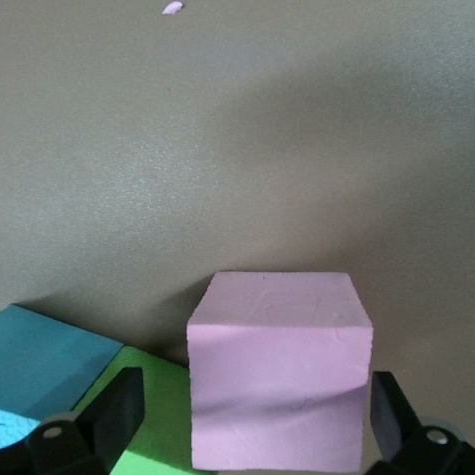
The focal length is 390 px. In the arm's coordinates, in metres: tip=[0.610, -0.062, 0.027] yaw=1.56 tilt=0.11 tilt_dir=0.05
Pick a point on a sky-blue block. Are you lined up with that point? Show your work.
Sky-blue block: pixel (20, 365)
Where the gripper would land: (257, 390)
Gap right in the image ≈ -0.096 m
Gap up in the image ≈ 0.016 m
Image right, in the arm's axes = (cos(yaw), sin(yaw)) = (cos(1.56), sin(1.56)) = (0.011, 1.000)
Image up, in the arm's axes = (-sin(yaw), cos(yaw)) = (-1.000, 0.011)
Move = gap right · image right + gap up · image up = -0.096 · (0.011, 1.000) + 0.016 · (-1.000, 0.011) = (-0.017, -0.096) m
Target = tip + move = (0.610, -0.062) + (-0.017, -0.096) = (0.593, -0.158) m
Distance to move = √((-0.017)² + (-0.096)²) = 0.097 m
Lined up (within 0.02 m)? 0.097 ≥ 0.02, so no
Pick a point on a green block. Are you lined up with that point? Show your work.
Green block: pixel (159, 429)
Where the gripper would land: (257, 390)
Gap right in the image ≈ -0.040 m
Gap up in the image ≈ -0.010 m
Image right, in the arm's axes = (cos(yaw), sin(yaw)) = (cos(1.56), sin(1.56)) = (0.011, 1.000)
Image up, in the arm's axes = (-sin(yaw), cos(yaw)) = (-1.000, 0.011)
Move = gap right · image right + gap up · image up = -0.040 · (0.011, 1.000) + (-0.010) · (-1.000, 0.011) = (0.010, -0.040) m
Target = tip + move = (0.610, -0.062) + (0.010, -0.040) = (0.620, -0.102) m
Distance to move = √(0.010² + (-0.040)²) = 0.041 m
Lined up (within 0.02 m)? 0.041 ≥ 0.02, so no
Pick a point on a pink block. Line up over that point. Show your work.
Pink block: pixel (279, 384)
Where the gripper would land: (257, 390)
Gap right in the image ≈ 0.010 m
Gap up in the image ≈ 0.018 m
Image right, in the arm's axes = (cos(yaw), sin(yaw)) = (cos(1.56), sin(1.56)) = (0.011, 1.000)
Image up, in the arm's axes = (-sin(yaw), cos(yaw)) = (-1.000, 0.011)
Move = gap right · image right + gap up · image up = 0.010 · (0.011, 1.000) + 0.018 · (-1.000, 0.011) = (-0.018, 0.010) m
Target = tip + move = (0.610, -0.062) + (-0.018, 0.010) = (0.592, -0.052) m
Distance to move = √((-0.018)² + 0.010²) = 0.021 m
Lined up before moving (within 0.02 m)? 0.021 ≥ 0.02, so no
